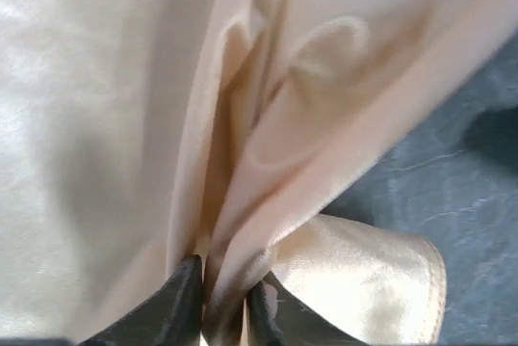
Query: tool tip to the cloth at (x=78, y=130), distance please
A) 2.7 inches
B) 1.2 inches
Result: A
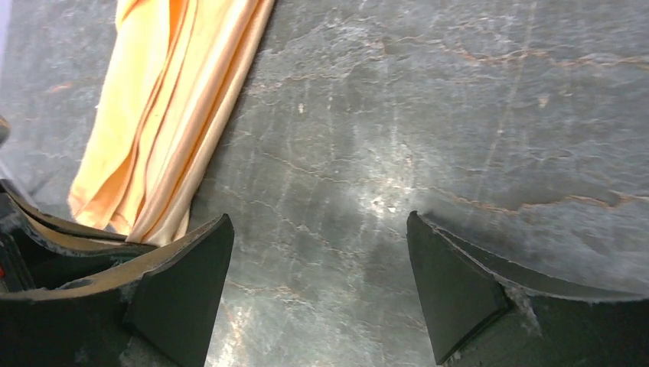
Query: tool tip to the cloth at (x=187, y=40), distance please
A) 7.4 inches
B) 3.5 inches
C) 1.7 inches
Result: A
